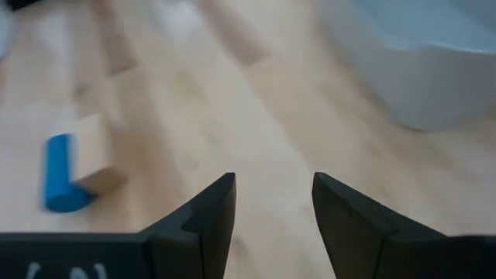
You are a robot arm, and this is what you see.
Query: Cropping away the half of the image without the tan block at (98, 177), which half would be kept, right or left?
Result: Left
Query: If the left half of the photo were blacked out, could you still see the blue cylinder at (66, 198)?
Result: No
